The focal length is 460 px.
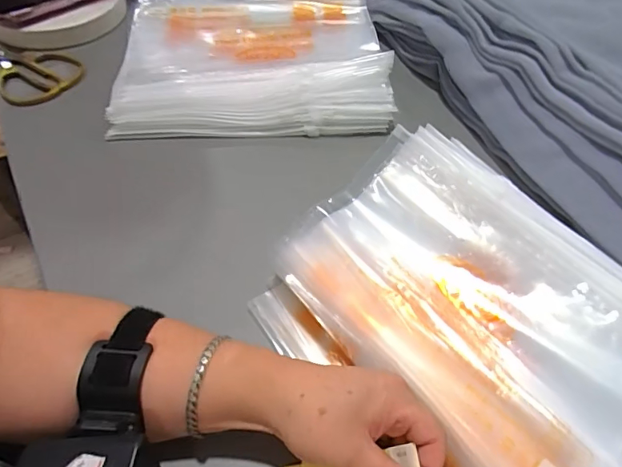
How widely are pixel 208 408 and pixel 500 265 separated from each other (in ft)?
0.826

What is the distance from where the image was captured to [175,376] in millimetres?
290

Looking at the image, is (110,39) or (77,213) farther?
(110,39)

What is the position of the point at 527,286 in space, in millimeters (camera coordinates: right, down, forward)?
(179, 44, 366)

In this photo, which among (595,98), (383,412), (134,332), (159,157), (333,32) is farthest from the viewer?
(333,32)

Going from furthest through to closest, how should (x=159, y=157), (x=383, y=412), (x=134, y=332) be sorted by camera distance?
1. (x=159, y=157)
2. (x=134, y=332)
3. (x=383, y=412)

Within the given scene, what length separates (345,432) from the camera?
0.262m

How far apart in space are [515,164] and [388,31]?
0.850ft

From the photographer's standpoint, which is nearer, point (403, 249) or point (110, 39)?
point (403, 249)

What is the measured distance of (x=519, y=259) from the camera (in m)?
0.373

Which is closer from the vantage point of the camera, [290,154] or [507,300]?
[507,300]

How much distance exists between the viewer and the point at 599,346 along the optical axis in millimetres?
338

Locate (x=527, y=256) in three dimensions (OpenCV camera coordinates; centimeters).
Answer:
(18.2, 2.0, 37.1)

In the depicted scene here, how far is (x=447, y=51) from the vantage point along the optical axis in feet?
1.669

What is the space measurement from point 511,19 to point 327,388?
1.466 feet

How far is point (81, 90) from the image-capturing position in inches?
21.43

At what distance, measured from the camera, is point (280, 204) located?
454mm

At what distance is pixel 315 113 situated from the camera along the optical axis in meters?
0.494

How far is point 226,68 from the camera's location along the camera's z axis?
20.89 inches

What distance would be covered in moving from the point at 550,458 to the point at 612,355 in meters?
0.101

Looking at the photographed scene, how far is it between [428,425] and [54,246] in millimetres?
356

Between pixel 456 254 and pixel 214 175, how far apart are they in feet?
0.834

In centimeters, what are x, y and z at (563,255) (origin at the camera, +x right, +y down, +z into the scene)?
(21.1, 1.9, 36.6)
